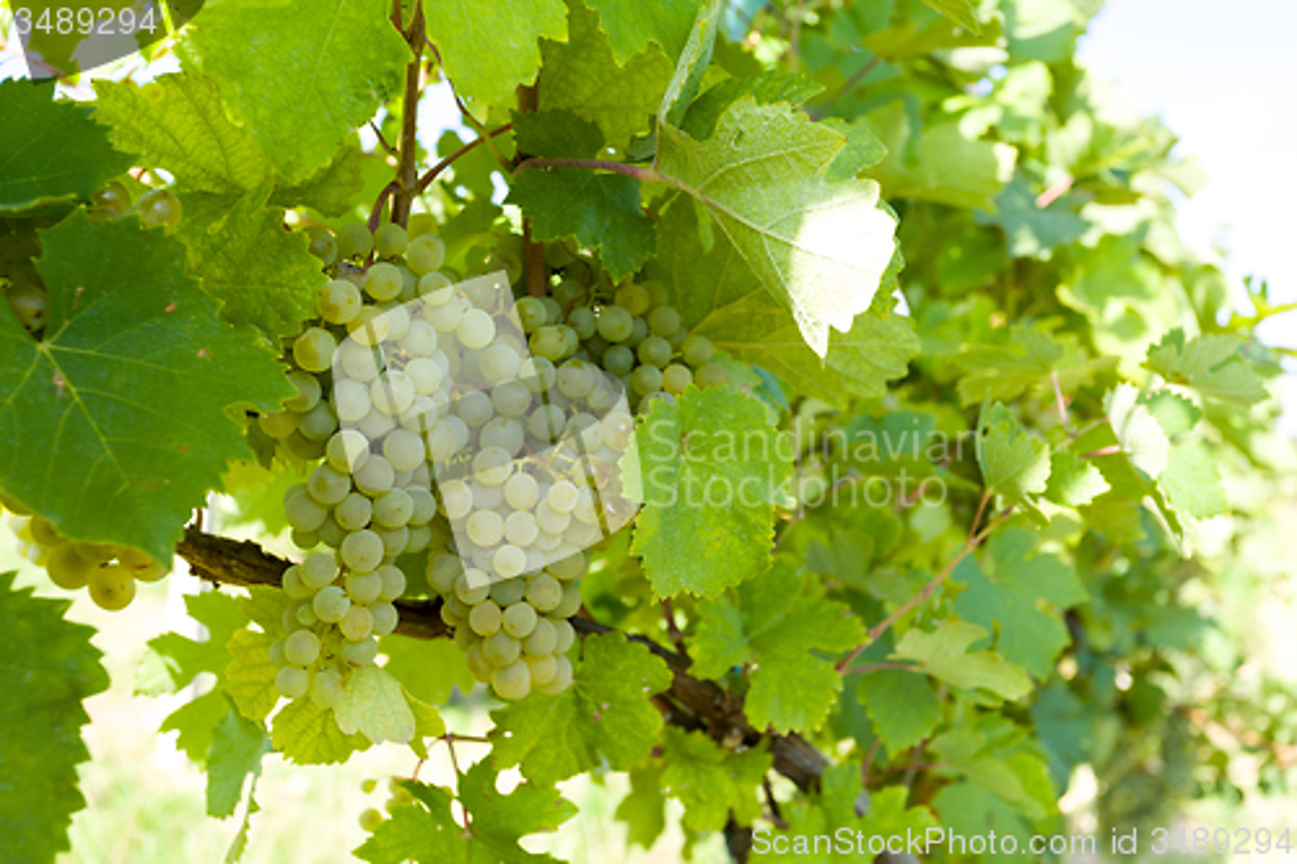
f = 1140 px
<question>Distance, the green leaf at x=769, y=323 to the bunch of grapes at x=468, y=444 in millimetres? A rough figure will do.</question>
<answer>Straight line: 129 millimeters.</answer>
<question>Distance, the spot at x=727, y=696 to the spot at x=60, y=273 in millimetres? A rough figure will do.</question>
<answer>Straight line: 362 millimeters.</answer>
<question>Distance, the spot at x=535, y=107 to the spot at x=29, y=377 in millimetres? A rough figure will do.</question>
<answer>Straight line: 200 millimeters.</answer>
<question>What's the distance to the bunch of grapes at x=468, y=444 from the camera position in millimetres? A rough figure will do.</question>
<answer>The depth is 382 millimeters.</answer>
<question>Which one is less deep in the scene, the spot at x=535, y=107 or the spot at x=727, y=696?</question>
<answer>The spot at x=535, y=107, I think.</answer>
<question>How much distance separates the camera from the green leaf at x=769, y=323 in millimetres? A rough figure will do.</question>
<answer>438 millimeters from the camera.</answer>
